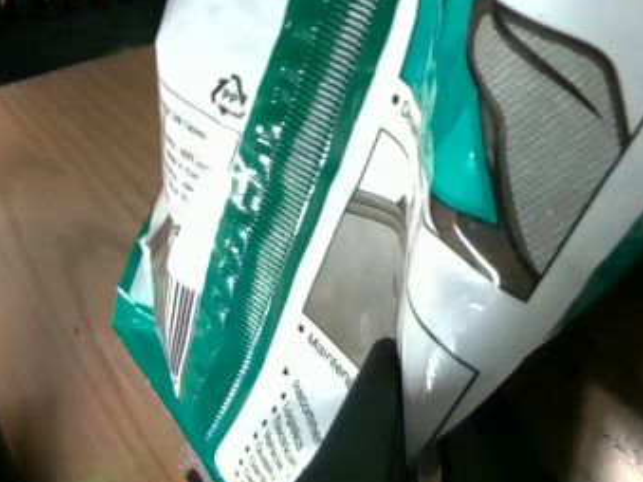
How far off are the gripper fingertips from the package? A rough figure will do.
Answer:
about 58 millimeters
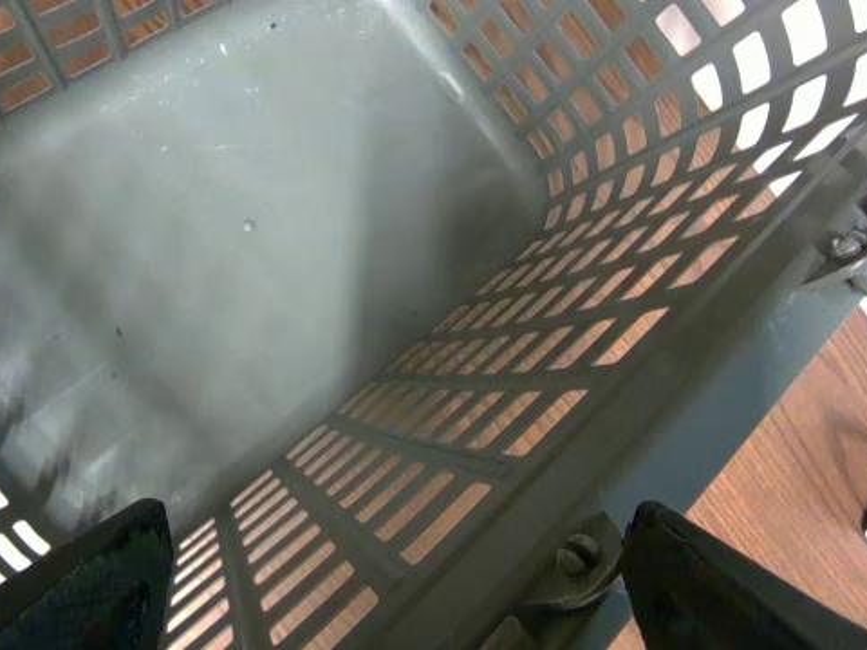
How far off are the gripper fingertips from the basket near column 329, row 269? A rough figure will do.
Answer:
about 277 millimeters
